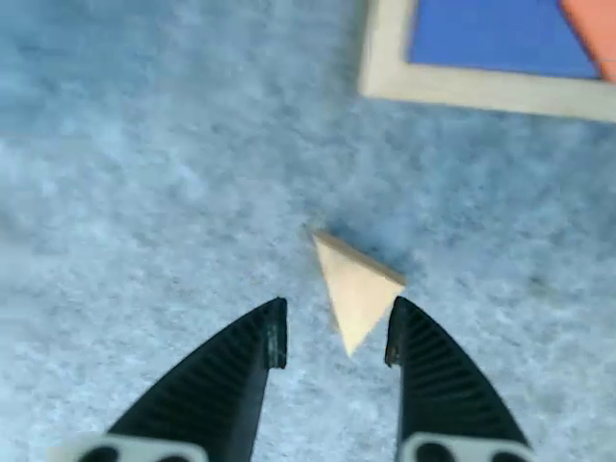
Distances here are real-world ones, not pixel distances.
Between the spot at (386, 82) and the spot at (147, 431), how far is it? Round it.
10cm
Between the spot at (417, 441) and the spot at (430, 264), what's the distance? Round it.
8cm
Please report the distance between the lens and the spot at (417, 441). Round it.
8cm
